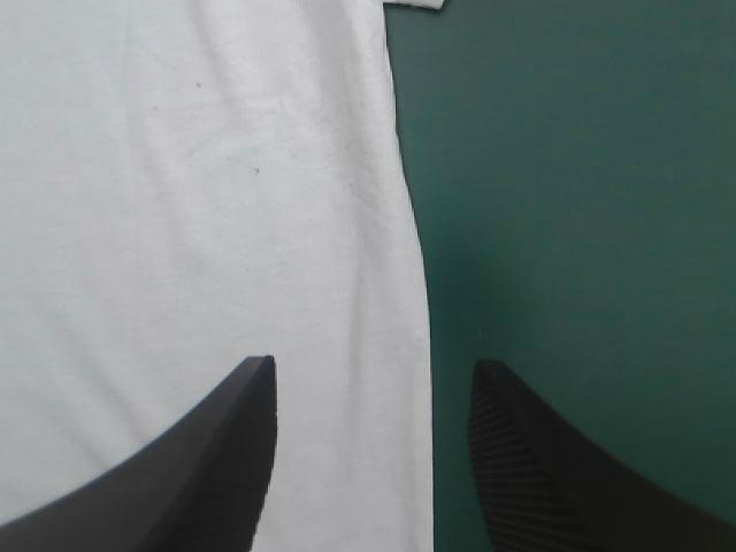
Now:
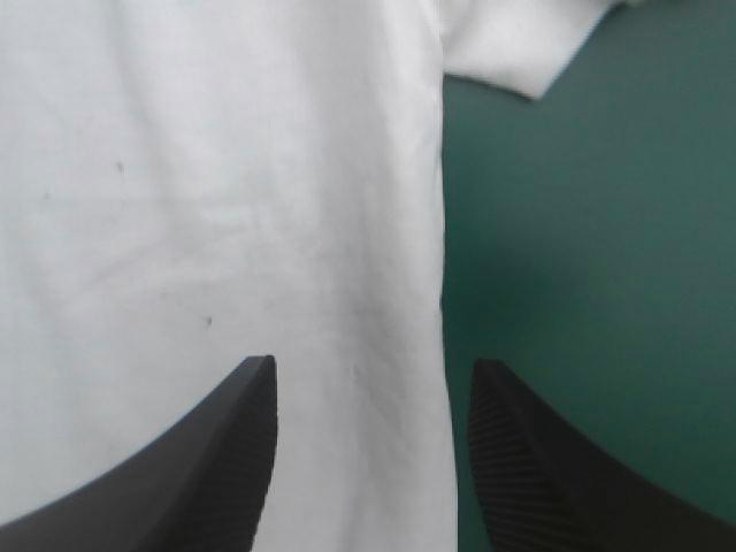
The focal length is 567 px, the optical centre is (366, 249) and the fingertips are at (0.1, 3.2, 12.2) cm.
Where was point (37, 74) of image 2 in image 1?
[147, 37]
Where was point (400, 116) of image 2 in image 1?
[359, 20]
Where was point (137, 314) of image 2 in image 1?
[213, 173]
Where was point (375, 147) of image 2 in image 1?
[347, 41]
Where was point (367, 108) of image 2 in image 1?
[340, 20]
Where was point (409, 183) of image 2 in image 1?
[368, 57]
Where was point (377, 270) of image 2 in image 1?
[355, 113]
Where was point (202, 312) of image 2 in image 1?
[253, 165]
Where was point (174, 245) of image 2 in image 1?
[233, 127]
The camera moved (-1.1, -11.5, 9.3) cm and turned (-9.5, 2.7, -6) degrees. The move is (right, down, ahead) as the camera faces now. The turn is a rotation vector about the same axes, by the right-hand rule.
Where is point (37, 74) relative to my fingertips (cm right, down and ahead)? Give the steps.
In image 1: (147, 37)
Lens distortion: small
Without the rotation = (147, 37) rotated by (9.5, -2.7, 6) degrees = (126, -110)
Disparity in y = -110 - 74 = -184 px
Pixels from centre = -110 - 249 = -359 px
Depth = (focal length × move down - pixels from centre × move ahead) / disparity = (567 × (-11.5) - (-359) × 9.3) / (-184) = (-6520.5 - (-3338.7)) / (-184) = -3181.8 / (-184) = 17.3 cm
Right of the camera = (x - centre x) × depth / focal length = (37 - 366) × 17.3 / 567 = -10.0 cm
Down from the camera = (y - centre y) × depth / focal length = (74 - 249) × 17.3 / 567 = -5.3 cm
Offset = (right, down, depth) - fingertips = (-10.0, -5.3, 17.3) - (0.1, 3.2, 12.2) = (-10.1, -8.5, 5.1) cm
Between the fingers? no
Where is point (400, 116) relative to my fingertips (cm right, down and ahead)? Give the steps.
In image 1: (359, 20)
Lens distortion: small
Without the rotation = (359, 20) rotated by (9.5, -2.7, 6) degrees = (362, -99)
Disparity in y = -99 - 116 = -215 px
Pixels from centre = -99 - 249 = -348 px
Depth = (focal length × move down - pixels from centre × move ahead) / disparity = (567 × (-11.5) - (-348) × 9.3) / (-215) = (-6520.5 - (-3236.4)) / (-215) = -3284.1 / (-215) = 15.3 cm
Right of the camera = (x - centre x) × depth / focal length = (400 - 366) × 15.3 / 567 = 0.9 cm
Down from the camera = (y - centre y) × depth / focal length = (116 - 249) × 15.3 / 567 = -3.6 cm
Offset = (right, down, depth) - fingertips = (0.9, -3.6, 15.3) - (0.1, 3.2, 12.2) = (0.8, -6.8, 3.1) cm
Between the fingers? no
